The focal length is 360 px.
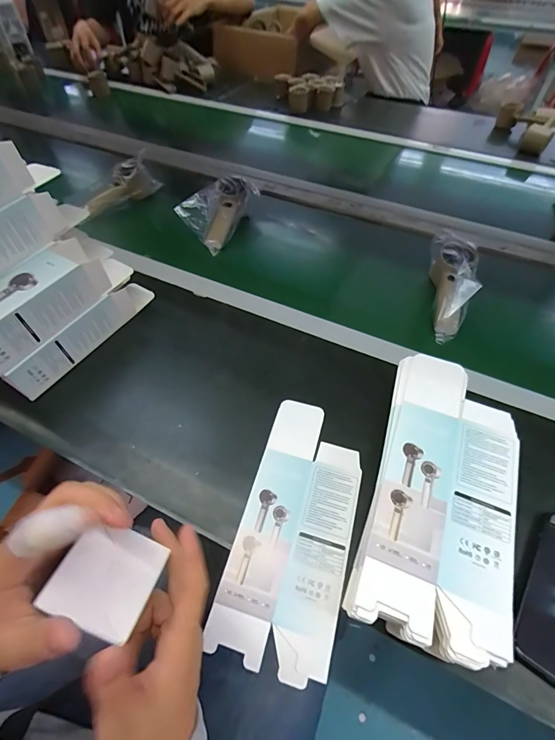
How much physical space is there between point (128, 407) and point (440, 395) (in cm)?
38.8

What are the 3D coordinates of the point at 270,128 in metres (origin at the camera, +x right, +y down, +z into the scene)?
(-0.023, -0.765, 1.133)

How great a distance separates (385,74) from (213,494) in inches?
58.33

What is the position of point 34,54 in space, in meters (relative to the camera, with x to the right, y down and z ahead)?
(-0.848, -1.100, 1.246)

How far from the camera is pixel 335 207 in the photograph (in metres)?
0.752

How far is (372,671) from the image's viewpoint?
873 millimetres

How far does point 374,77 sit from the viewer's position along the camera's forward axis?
4.030ft

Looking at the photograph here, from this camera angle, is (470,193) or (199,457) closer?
(199,457)

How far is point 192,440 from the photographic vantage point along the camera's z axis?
441 millimetres

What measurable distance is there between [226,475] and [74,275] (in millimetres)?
311

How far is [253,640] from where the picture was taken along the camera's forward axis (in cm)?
32.5

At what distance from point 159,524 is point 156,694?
0.101 metres

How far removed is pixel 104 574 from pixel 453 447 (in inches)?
12.48

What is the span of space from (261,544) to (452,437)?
0.224 metres

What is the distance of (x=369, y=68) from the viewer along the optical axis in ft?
3.990

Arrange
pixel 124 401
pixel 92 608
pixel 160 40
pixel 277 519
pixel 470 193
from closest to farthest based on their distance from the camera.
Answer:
pixel 92 608 < pixel 277 519 < pixel 124 401 < pixel 470 193 < pixel 160 40

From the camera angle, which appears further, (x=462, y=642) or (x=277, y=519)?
(x=277, y=519)

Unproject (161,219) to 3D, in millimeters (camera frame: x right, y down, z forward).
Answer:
(-265, -343, 817)

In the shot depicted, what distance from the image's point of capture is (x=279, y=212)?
73.9cm

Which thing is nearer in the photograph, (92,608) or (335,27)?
(92,608)

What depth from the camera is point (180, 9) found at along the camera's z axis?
3.875ft

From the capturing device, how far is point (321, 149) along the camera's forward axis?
1.257 metres

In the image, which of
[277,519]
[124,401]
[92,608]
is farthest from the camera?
[124,401]
